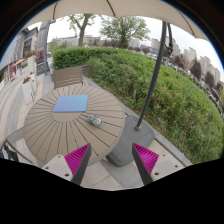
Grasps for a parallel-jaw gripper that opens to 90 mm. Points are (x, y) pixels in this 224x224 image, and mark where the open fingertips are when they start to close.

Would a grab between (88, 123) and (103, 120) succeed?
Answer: Yes

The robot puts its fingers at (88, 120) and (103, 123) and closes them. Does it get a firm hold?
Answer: No

